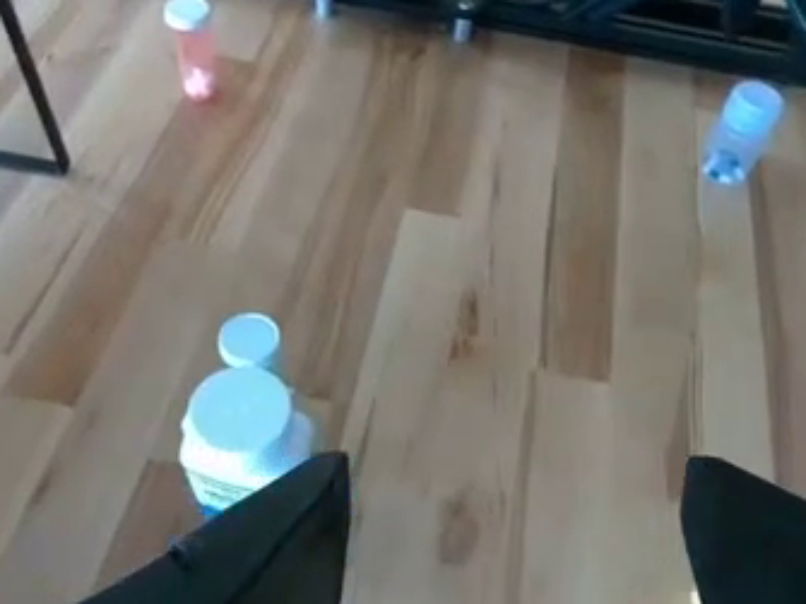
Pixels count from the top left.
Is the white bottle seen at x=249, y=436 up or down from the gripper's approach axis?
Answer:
down
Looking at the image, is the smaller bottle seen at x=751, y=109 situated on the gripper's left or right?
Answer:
right
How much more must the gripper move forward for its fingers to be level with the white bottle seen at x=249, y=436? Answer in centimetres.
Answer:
16.8 centimetres
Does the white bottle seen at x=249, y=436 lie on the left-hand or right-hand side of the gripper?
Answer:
left
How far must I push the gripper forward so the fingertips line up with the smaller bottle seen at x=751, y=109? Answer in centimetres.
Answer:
41.0 centimetres
